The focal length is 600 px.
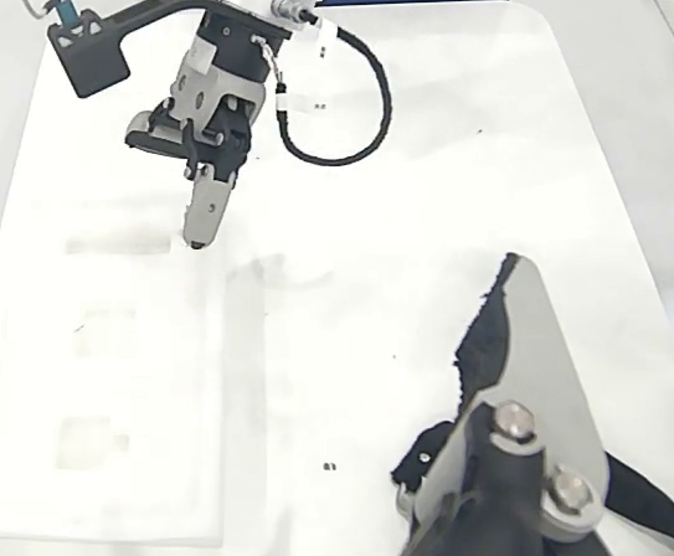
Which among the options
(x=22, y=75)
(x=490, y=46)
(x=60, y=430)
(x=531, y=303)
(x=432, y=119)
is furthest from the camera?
(x=22, y=75)

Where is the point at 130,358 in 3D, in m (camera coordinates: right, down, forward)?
(-0.163, 0.066, 0.462)

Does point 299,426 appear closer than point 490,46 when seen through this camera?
Yes

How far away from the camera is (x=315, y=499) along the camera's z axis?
18.11 inches

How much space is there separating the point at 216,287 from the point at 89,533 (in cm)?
20.8

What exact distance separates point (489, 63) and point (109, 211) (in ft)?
1.464

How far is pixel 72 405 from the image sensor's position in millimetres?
439

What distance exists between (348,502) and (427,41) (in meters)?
0.504

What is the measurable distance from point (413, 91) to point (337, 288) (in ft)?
0.840

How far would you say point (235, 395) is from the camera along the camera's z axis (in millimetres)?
488

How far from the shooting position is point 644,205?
1.387 m

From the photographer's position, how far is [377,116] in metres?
0.641

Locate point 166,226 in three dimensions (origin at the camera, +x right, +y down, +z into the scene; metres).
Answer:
(-0.151, -0.046, 0.521)

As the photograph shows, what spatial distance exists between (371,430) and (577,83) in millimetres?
1324

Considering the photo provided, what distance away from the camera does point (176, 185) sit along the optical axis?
54.5 cm

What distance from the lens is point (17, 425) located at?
0.425 m

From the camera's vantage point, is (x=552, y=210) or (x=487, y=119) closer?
(x=552, y=210)

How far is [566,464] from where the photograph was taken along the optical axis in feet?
0.305

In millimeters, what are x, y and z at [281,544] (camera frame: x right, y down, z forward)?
(-40, 192, 442)

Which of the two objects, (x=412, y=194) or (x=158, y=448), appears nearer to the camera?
(x=158, y=448)

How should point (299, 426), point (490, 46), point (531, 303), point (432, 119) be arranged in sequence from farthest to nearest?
point (490, 46)
point (432, 119)
point (299, 426)
point (531, 303)

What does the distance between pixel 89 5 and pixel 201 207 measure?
4.825 feet

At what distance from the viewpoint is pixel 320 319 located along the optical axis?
1.732 feet
